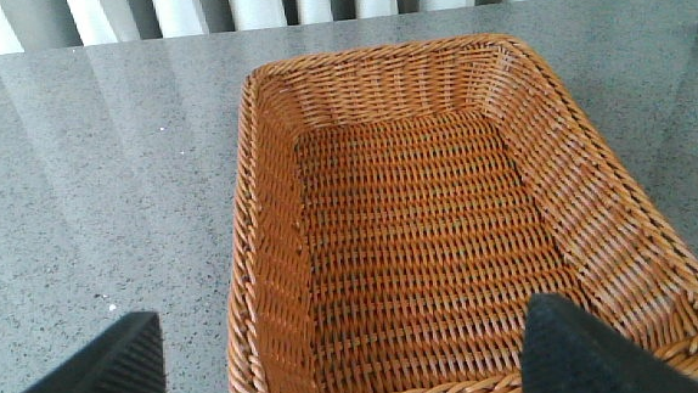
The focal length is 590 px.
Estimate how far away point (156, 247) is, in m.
0.44
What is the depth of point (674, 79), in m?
0.57
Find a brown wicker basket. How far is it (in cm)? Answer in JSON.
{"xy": [428, 184], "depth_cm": 45.2}
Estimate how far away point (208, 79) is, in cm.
62.2
